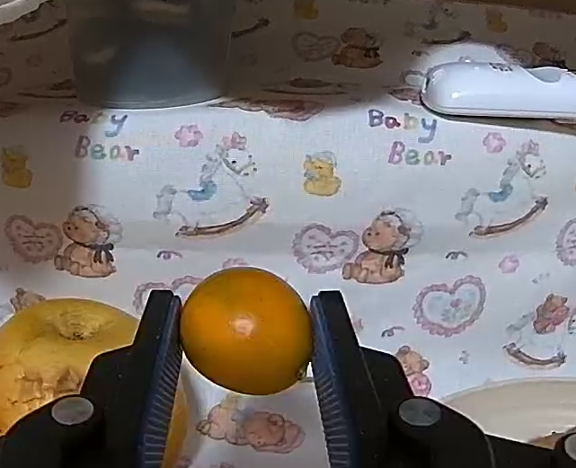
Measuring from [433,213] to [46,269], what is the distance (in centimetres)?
18.0

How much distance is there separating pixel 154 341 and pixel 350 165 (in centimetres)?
14.5

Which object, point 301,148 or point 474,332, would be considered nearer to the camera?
point 301,148

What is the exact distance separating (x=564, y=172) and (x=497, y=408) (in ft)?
0.37

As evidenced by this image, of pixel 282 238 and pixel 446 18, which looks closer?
pixel 282 238

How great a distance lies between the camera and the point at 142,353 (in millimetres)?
99

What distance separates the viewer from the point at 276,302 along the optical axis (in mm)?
119

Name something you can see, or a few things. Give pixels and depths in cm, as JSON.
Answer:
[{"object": "white remote", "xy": [557, 92], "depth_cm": 22.0}]

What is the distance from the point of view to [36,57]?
30.2cm

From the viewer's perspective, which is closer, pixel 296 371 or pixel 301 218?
pixel 296 371

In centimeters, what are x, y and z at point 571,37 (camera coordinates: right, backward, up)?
(20.5, -33.7, 13.2)

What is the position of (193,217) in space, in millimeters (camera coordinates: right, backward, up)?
(-40, -234, 7)

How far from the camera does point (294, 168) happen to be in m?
0.23

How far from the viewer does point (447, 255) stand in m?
0.25

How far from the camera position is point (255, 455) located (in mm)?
239

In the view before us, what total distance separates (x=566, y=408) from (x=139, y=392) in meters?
0.22

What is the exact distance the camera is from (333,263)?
0.816ft

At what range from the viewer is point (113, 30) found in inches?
8.64
